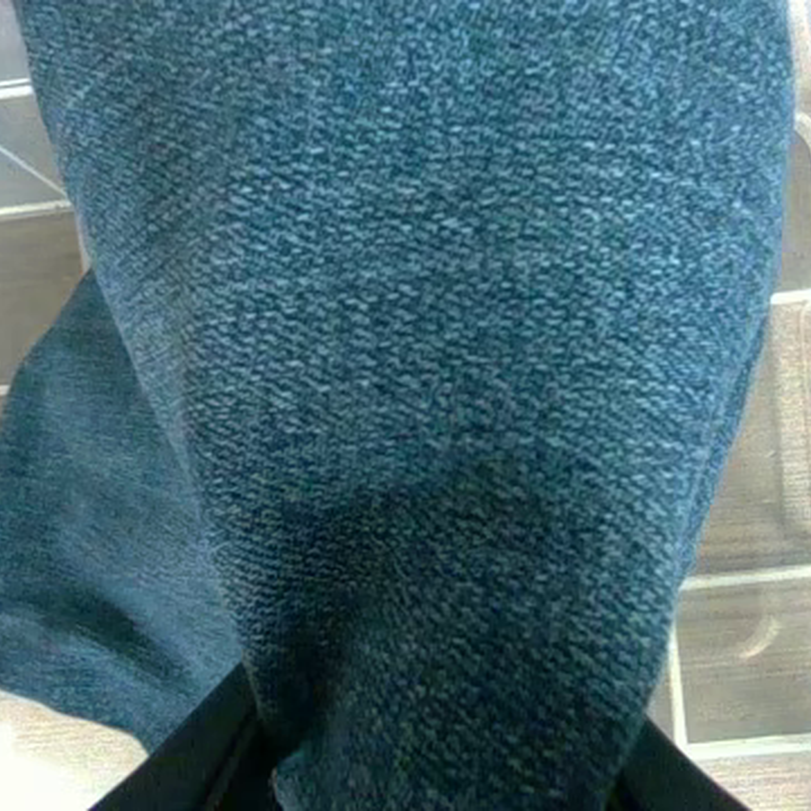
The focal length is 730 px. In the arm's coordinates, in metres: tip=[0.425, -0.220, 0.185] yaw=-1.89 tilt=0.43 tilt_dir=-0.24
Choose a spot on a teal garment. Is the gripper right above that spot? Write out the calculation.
Teal garment: at (343, 471)
Going straight down, the gripper lands at: (416, 666)
Offset right in the picture ≈ -0.007 m
Offset up in the picture ≈ 0.028 m
Picture right, in the arm's axes = (cos(yaw), sin(yaw)) = (cos(-1.89), sin(-1.89)) = (-0.314, -0.949)
Picture up, in the arm's axes = (-sin(yaw), cos(yaw)) = (0.949, -0.314)
Move = offset right × picture right + offset up × picture up = -0.007 × (-0.314, -0.949) + 0.028 × (0.949, -0.314) = (0.029, -0.002) m
Goal = tip + move = (0.425, -0.220) + (0.029, -0.002) = (0.454, -0.222) m
Distance to move = √(0.029² + (-0.002)²) = 0.029 m
Lined up (within 0.02 m)? 0.029 ≥ 0.02, so no
